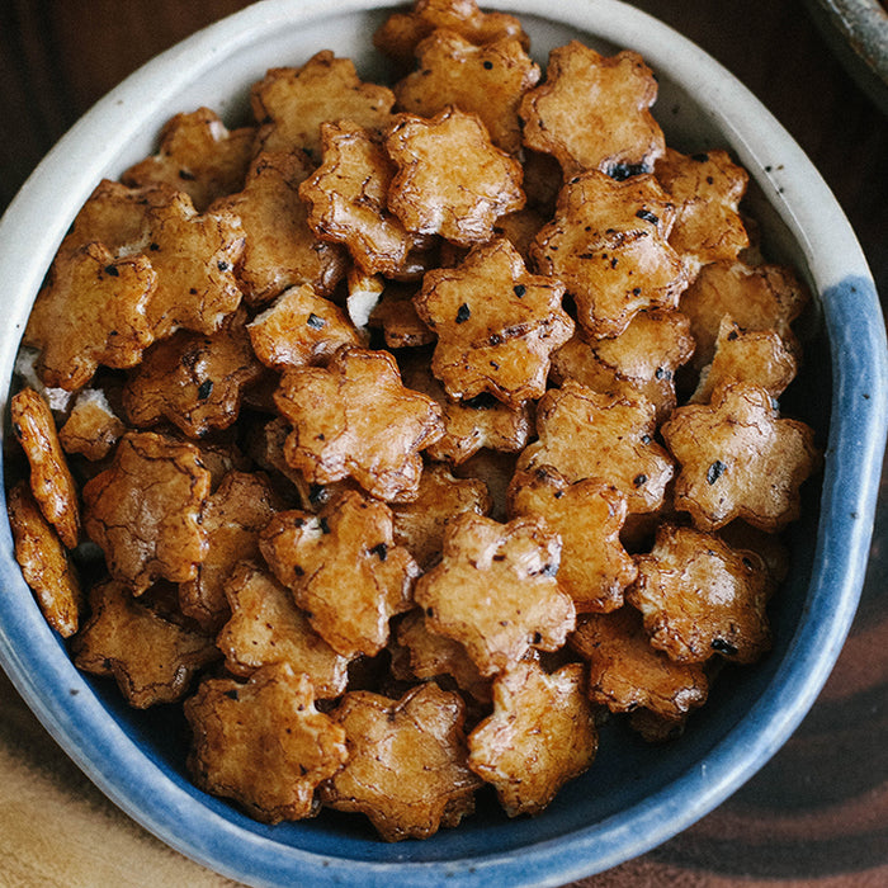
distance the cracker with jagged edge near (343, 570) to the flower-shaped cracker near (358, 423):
2.6 centimetres
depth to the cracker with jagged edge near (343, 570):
27.2 centimetres
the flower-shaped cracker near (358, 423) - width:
2.9 centimetres
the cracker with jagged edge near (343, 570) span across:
2.8 centimetres
